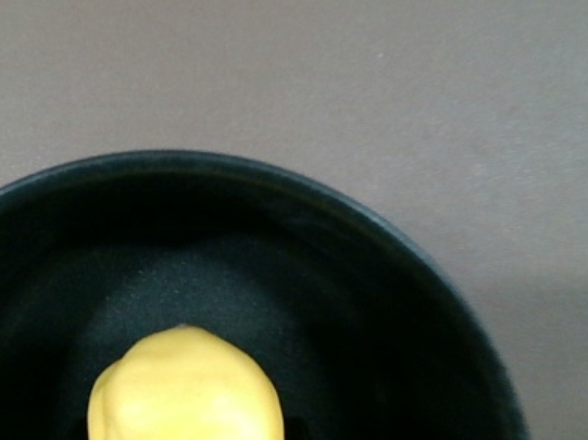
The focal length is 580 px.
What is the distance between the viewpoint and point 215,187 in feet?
0.490

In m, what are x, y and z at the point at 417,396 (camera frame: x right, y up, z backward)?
(0.039, -0.057, -0.189)

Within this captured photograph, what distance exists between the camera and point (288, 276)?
0.213m

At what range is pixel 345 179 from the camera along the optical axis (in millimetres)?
225

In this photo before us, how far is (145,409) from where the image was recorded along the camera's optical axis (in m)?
0.129

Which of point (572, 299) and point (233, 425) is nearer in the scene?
point (233, 425)

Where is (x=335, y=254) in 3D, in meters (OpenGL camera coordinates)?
(0.013, -0.011, -0.187)

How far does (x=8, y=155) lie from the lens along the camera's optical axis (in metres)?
0.211

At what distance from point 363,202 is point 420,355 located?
0.224ft

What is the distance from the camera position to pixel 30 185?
0.127m

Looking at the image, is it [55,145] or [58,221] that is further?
[55,145]

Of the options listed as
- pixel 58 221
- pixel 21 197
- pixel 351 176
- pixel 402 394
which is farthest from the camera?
pixel 351 176

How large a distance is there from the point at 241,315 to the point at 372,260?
7.3cm

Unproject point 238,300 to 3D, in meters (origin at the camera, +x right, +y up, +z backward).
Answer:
(-0.021, -0.030, -0.212)

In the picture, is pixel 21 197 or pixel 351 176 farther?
pixel 351 176

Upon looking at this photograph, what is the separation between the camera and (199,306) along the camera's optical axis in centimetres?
21.1

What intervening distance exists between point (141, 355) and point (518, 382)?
0.153m

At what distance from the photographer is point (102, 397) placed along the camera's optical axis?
13.6 cm

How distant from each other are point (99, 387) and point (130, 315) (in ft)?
0.230

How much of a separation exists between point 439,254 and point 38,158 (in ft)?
0.519

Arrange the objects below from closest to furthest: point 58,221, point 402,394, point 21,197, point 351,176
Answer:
1. point 21,197
2. point 58,221
3. point 402,394
4. point 351,176

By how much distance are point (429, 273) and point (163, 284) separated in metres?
0.107

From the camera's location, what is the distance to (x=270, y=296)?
0.700 ft
